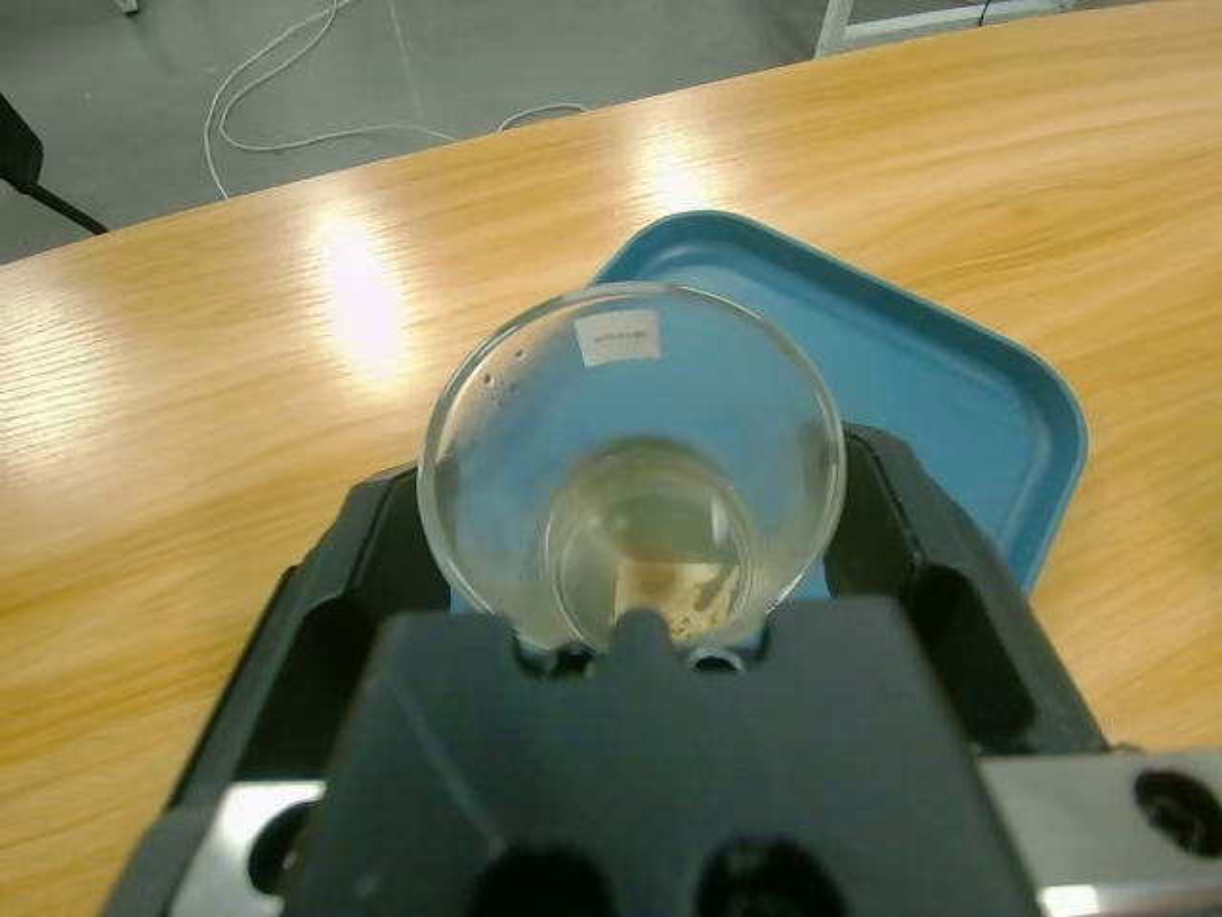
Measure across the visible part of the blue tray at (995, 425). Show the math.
Physical size ≈ 16.4 cm
Opposite edges: (676, 216), (1068, 499)
Size in pixels = √((1068 - 676)² + (499 - 216)²) = 483 px
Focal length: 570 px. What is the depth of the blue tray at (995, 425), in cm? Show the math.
Depth = focal length · physical size / size in pixels = 570 · 16.4 / 483 = 19.4 cm
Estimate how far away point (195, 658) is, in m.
0.168
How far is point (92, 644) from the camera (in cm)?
17.0
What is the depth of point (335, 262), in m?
0.226
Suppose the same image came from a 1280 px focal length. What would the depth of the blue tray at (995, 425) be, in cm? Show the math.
Depth = focal length · physical size / size in pixels = 1280 · 16.4 / 483 = 43.5 cm
